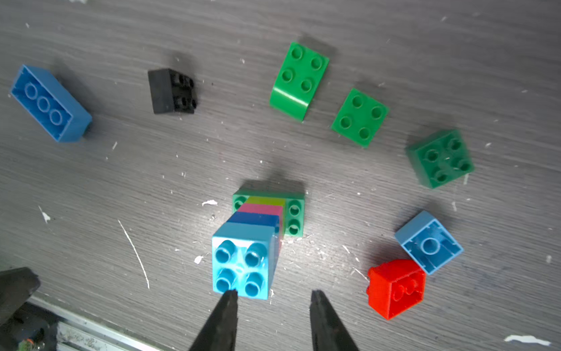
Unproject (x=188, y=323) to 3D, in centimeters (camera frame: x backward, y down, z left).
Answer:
(-25.5, 15.5, 10.4)

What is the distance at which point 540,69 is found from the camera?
0.165m

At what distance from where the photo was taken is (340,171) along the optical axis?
0.199 metres

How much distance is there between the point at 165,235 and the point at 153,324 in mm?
110

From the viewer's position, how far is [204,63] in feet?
0.660

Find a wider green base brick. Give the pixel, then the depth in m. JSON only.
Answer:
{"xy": [295, 214], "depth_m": 0.189}

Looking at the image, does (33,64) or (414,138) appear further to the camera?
(33,64)

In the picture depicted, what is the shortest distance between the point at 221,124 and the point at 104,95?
0.125 m

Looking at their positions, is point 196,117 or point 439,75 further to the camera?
point 196,117

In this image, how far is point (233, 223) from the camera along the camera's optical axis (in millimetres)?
139

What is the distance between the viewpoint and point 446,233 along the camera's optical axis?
0.566 feet

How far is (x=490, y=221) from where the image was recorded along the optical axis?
187mm

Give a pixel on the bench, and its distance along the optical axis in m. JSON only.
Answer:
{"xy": [454, 39], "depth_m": 0.169}

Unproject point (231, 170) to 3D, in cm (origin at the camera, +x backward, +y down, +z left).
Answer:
(-21.4, -0.5, 4.7)

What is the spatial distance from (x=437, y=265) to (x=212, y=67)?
24.2cm

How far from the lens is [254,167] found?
210 mm

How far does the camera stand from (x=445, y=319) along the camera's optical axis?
208 millimetres

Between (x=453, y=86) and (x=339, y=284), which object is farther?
(x=339, y=284)

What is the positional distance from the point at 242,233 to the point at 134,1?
0.730ft

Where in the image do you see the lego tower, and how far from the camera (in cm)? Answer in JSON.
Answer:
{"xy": [243, 261], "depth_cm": 11.9}
